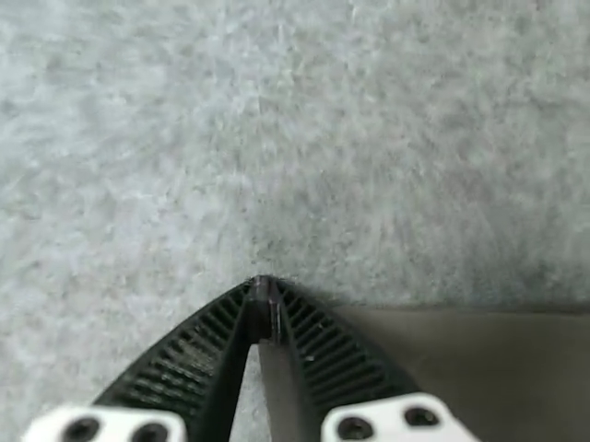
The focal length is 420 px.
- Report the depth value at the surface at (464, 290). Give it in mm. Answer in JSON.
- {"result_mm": 118}
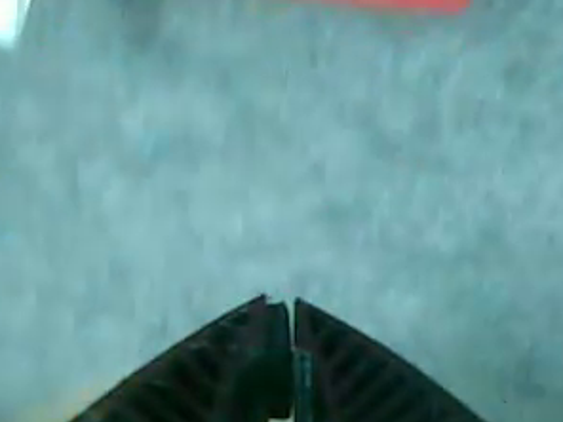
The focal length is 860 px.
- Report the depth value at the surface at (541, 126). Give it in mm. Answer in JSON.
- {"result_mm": 173}
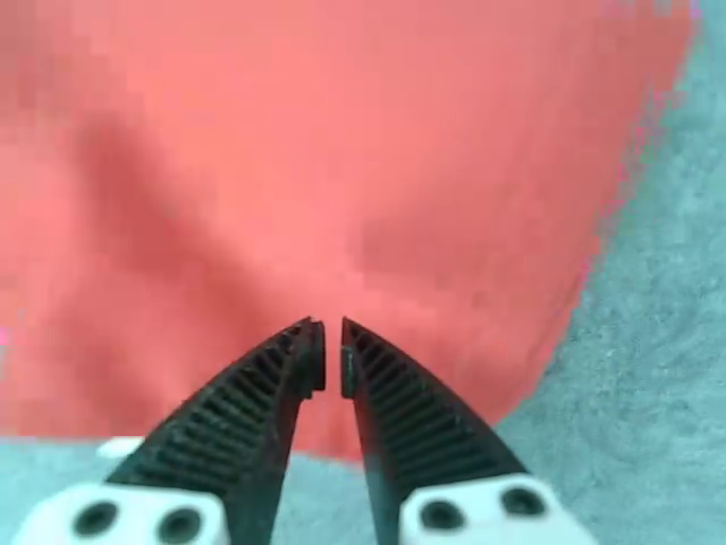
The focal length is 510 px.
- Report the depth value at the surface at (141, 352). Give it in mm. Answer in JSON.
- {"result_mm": 186}
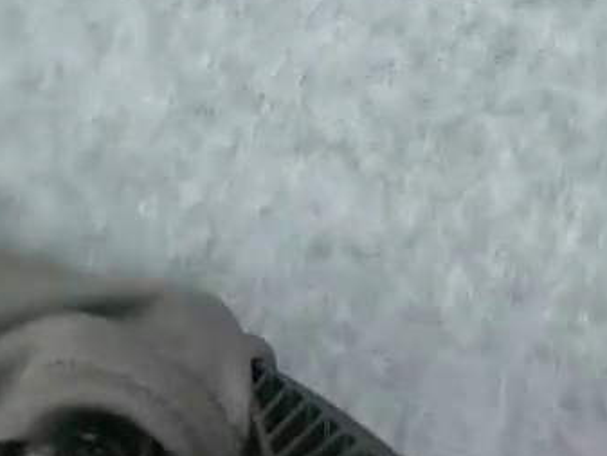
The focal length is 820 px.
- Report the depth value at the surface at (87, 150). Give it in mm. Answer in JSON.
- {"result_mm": 160}
